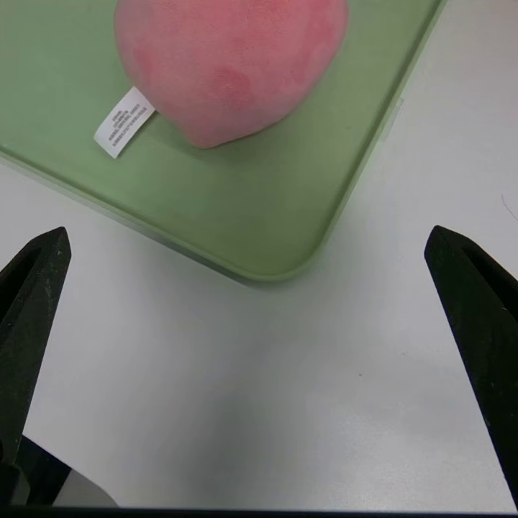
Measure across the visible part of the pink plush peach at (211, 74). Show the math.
True size ≈ 10.7 cm
Edges: (126, 74), (322, 74)
Size in pixels = 322 - 126 = 196 px
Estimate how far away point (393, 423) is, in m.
0.244
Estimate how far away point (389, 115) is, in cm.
27.4
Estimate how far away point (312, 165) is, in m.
0.278
